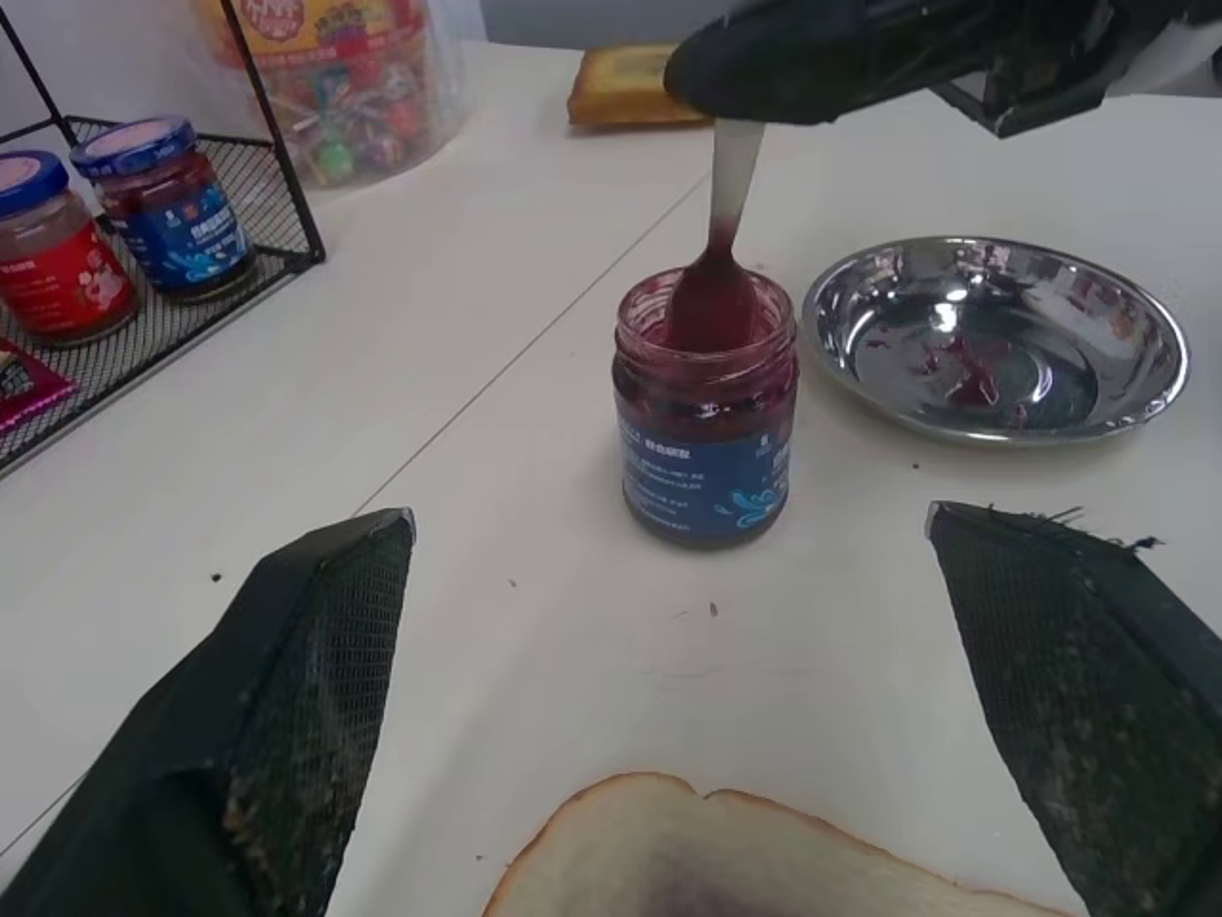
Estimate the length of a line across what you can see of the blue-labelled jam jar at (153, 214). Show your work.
Actual span ≈ 5.6 cm
Edge pixels: (118, 232), (217, 183)
Apparent span = √((217 − 118)² + (232 − 183)²) = 110 px
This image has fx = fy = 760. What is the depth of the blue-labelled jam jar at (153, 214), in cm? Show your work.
Depth = focal length × actual span / apparent span = 760 × 5.6 / 110 = 38.7 cm
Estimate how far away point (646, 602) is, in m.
0.247
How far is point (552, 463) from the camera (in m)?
0.300
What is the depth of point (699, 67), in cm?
16.9
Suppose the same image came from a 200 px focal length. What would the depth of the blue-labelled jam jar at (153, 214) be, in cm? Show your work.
Depth = focal length × actual span / apparent span = 200 × 5.6 / 110 = 10.2 cm
